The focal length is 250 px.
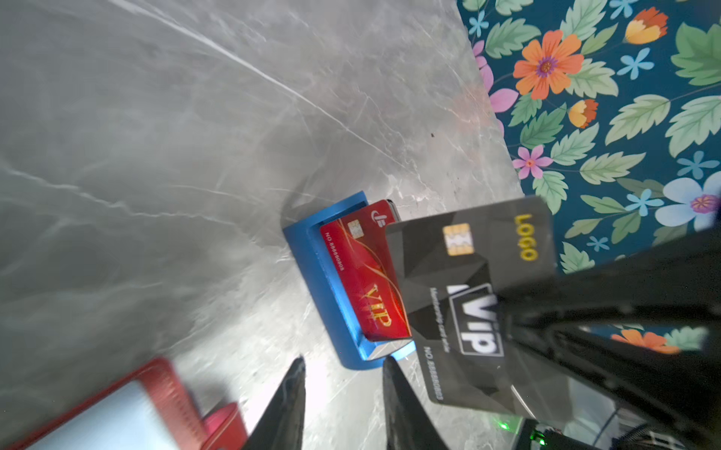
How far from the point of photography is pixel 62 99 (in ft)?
0.396

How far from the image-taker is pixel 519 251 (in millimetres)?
85

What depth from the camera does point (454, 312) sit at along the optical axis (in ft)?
0.332

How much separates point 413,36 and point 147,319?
0.370 meters

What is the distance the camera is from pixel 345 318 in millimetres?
166

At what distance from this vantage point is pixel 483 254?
0.295 feet

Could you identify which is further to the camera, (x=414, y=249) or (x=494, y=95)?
(x=494, y=95)

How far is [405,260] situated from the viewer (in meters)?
0.105

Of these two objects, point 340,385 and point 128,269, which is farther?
point 340,385

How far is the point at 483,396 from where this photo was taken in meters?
0.109

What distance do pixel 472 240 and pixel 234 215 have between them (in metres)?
0.135

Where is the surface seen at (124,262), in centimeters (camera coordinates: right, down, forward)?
(-11.3, 1.7, 12.4)

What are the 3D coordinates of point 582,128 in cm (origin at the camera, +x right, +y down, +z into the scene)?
(38.5, -15.0, 41.8)

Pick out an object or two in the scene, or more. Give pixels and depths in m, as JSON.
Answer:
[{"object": "dark card", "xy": [468, 265], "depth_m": 0.093}]

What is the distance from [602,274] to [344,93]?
0.216 meters

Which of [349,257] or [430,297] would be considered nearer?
[430,297]

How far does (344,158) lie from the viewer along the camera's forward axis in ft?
0.708

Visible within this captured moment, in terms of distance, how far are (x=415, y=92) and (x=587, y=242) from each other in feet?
1.483
